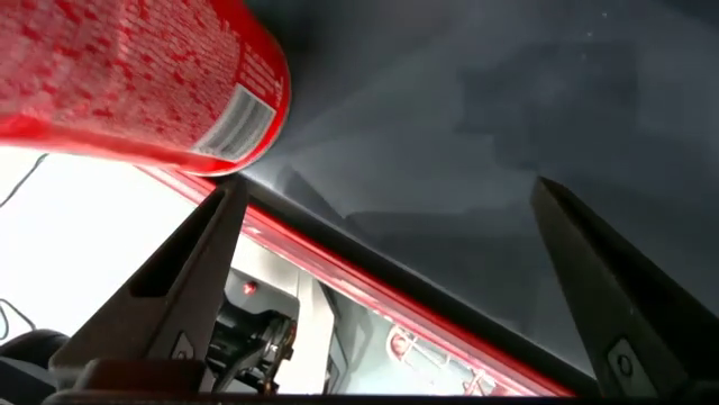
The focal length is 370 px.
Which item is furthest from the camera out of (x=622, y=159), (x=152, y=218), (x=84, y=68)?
(x=152, y=218)

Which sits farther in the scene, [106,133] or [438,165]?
[438,165]

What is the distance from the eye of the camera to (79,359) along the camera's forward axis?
0.064m

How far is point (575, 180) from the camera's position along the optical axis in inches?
5.52

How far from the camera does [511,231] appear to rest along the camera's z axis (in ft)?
0.465

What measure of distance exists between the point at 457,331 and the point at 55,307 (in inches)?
58.87

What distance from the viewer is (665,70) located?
13.8cm

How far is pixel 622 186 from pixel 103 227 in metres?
1.326

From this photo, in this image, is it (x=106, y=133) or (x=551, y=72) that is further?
(x=551, y=72)

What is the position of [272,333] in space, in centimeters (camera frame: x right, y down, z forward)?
(-19.2, 29.3, 84.2)

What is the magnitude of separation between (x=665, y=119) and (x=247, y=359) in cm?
85.2

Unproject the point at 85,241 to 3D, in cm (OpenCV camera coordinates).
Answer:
(-84.0, 11.5, 114.7)

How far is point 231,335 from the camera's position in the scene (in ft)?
2.715

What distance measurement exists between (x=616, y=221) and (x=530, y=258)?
3.5 cm

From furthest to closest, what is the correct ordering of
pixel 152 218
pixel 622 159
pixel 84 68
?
pixel 152 218, pixel 622 159, pixel 84 68

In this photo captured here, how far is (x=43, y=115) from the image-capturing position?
0.065 meters

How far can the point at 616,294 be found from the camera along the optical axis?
80 millimetres

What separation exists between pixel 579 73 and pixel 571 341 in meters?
0.102

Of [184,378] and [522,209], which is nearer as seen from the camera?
[184,378]

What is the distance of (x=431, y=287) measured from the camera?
145 millimetres

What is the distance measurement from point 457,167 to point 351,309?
814mm

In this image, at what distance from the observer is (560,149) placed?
0.141 meters

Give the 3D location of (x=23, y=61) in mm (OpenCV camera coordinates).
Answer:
(-50, -21, 56)
